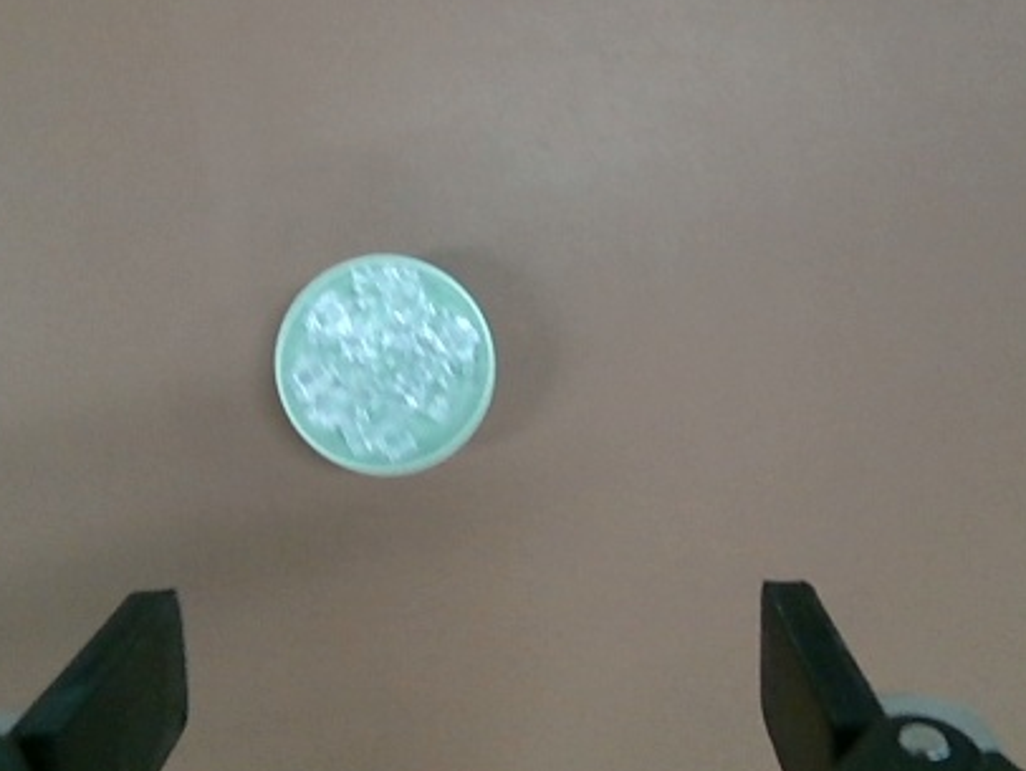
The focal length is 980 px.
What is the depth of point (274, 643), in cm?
65.5
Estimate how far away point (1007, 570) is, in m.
0.70
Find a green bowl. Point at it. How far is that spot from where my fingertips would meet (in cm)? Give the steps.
Where the fingertips would meet: at (474, 603), depth ≈ 16.4 cm
Green bowl: at (385, 345), depth ≈ 62.5 cm
Ahead = object depth − fingertip depth = 62.5 − 16.4 = 46.1 cm
Right of the fingertips ≈ -8.7 cm
Down from the fingertips ≈ 0.3 cm
Distance = √(ahead² + right² + down²) = √(46.1² + (-8.7)² + 0.3²) = 46.9 cm
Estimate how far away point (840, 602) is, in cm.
68.7
